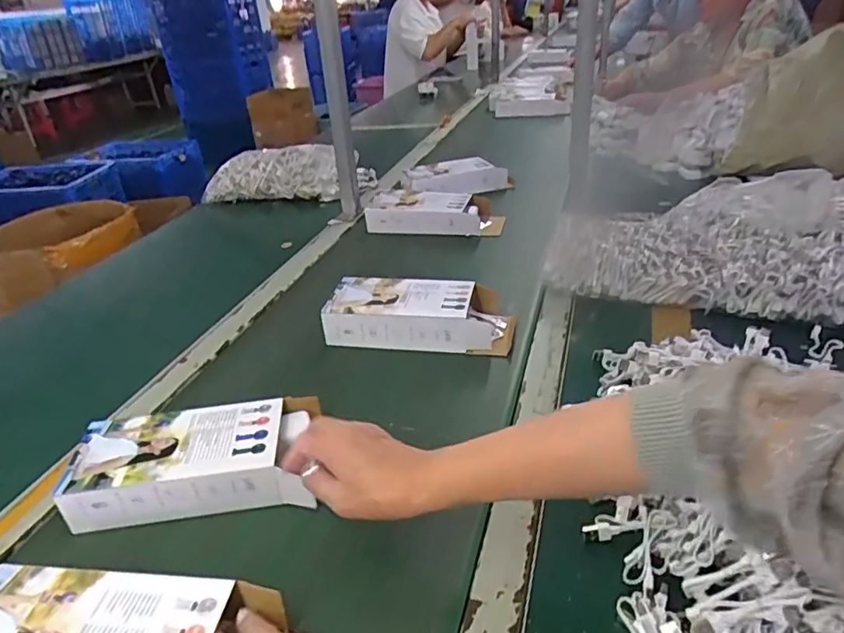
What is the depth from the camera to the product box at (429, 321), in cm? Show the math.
Opposite edges: (320, 311), (514, 321)
Physical span across the line of sight ≈ 26.1 cm
Span in pixels = sqrt((514 - 320)^2 + (321 - 311)^2) = 194 px
Focal length ≈ 560 px
Depth = focal length * physical span / span in pixels = 560 * 26.1 / 194 = 75.3 cm
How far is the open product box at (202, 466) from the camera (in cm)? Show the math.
Opposite edges: (55, 504), (297, 476)
Physical span across the line of sight ≈ 23.6 cm
Span in pixels = sqrt((297 - 55)^2 + (504 - 476)^2) = 244 px
Depth = focal length * physical span / span in pixels = 560 * 23.6 / 244 = 54.2 cm
